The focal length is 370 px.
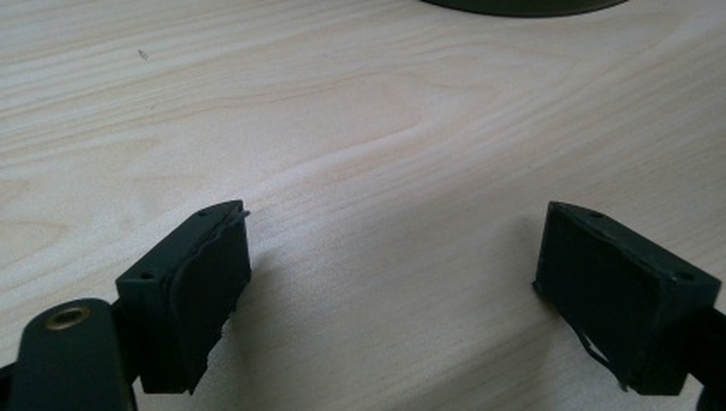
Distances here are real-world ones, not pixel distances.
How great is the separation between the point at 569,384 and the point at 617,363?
2.6 cm

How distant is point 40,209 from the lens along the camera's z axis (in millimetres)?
113

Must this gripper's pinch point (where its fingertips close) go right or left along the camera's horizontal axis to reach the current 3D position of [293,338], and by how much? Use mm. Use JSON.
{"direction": "left", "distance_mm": 27}

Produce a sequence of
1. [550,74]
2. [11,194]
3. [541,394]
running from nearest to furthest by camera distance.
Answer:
[541,394] < [11,194] < [550,74]

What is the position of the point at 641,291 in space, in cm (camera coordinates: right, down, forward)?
(4.8, 1.5, 6.4)

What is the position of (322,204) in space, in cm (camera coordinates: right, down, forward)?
(-1.2, 0.0, 11.3)

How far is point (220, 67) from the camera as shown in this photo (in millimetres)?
141

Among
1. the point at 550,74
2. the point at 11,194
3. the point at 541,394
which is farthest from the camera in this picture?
the point at 550,74

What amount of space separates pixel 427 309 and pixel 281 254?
1.70 inches

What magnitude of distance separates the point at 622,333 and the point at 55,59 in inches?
7.90

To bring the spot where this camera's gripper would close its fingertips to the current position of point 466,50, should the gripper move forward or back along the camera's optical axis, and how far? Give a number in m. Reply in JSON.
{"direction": "forward", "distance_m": 0.032}

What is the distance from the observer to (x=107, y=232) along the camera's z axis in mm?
109

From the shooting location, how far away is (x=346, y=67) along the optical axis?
0.141m

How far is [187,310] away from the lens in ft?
0.206

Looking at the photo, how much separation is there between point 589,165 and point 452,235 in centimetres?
5.3

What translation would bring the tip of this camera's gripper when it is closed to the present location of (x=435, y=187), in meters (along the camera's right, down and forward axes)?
(0.013, -0.013, 0.003)

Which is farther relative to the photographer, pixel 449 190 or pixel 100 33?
pixel 100 33

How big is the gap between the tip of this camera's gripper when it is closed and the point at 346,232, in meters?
0.015

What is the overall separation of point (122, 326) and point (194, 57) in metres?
0.117

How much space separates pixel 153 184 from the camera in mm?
117

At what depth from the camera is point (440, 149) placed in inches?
4.83

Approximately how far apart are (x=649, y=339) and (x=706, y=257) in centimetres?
6.5

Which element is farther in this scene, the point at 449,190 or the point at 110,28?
the point at 110,28

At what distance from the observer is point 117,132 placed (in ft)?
0.415

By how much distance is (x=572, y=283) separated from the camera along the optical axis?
0.080 meters

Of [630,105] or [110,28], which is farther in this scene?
[110,28]

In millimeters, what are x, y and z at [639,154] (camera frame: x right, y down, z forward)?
(91, -17, 122)
